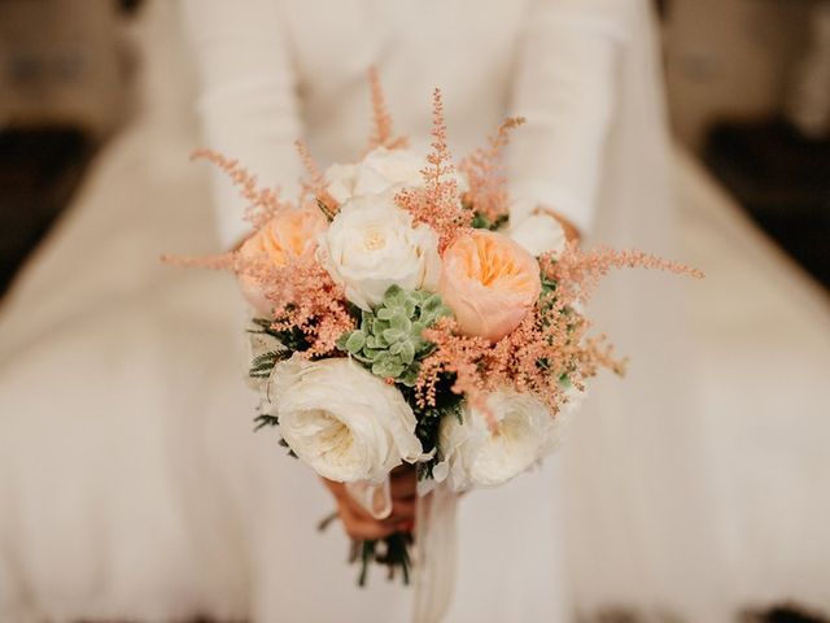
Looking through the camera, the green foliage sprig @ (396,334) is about 26.3 in away.
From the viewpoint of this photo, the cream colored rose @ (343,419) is 26.1 in away.
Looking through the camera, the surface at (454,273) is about 26.4 in away.
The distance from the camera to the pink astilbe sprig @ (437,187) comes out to 27.4 in.
